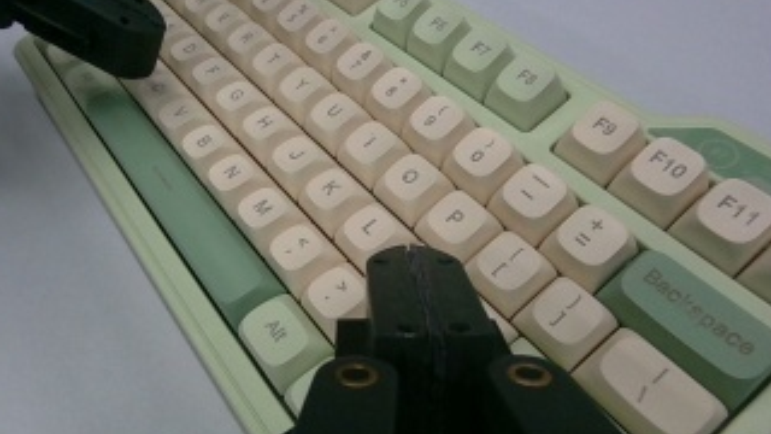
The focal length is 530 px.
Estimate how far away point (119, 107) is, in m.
0.19
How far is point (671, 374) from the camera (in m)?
0.11
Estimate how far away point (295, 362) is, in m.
0.13
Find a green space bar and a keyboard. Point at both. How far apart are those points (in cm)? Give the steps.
Green space bar: at (242, 285), depth ≈ 14.6 cm
Keyboard: at (343, 126), depth ≈ 16.6 cm
Difference in the image plane ≈ 5.6 cm
Depth difference = 16.6 - 14.6 = 2.0 cm
Distance = √(difference in the image plane² + depth difference²) = √(5.6² + 2.0²) = 5.9 cm
